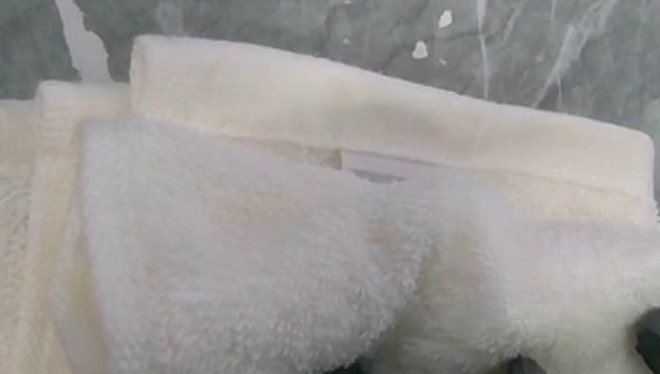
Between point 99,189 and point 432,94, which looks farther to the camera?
point 432,94

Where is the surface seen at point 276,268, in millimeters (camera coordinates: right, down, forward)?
(-8, 13, 126)

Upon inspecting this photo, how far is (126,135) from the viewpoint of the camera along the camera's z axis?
134 mm

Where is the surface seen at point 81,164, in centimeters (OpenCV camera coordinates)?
(-3.8, -0.3, 13.2)

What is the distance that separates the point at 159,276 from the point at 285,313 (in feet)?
0.06

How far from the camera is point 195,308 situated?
0.12 meters

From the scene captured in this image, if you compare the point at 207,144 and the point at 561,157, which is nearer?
the point at 207,144

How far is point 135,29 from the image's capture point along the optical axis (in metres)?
0.15

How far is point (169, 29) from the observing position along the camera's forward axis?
0.16 m

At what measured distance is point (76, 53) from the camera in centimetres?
15.0

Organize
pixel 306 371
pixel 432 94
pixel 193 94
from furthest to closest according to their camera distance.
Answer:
1. pixel 432 94
2. pixel 193 94
3. pixel 306 371

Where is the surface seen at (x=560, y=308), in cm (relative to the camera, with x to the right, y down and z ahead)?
(4.2, 2.2, 13.8)

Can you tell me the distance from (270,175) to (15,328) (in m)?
0.05

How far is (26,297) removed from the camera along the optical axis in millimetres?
137

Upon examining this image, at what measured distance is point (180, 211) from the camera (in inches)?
5.09

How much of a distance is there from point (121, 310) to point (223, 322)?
0.047 feet

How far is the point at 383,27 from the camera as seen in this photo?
180 mm

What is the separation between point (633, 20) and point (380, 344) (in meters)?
0.14

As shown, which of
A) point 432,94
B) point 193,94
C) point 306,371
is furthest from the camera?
point 432,94

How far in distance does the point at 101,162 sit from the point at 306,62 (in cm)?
4.5

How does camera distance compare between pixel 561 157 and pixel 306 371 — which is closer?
pixel 306 371

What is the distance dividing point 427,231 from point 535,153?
0.05 metres

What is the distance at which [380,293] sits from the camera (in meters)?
0.13
